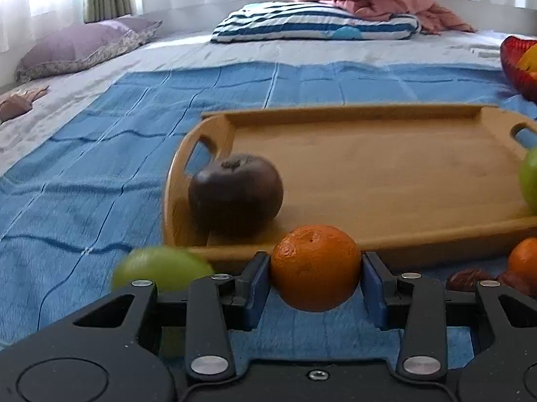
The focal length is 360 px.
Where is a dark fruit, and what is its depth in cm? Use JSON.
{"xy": [235, 195], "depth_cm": 22.3}
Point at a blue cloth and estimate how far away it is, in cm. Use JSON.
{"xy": [78, 178], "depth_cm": 32.5}
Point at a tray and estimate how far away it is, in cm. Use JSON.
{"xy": [383, 168], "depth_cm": 32.8}
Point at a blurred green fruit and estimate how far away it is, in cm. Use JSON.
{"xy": [161, 267], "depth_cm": 15.6}
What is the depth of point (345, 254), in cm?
13.7
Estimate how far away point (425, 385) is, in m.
0.055
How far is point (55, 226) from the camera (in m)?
0.258
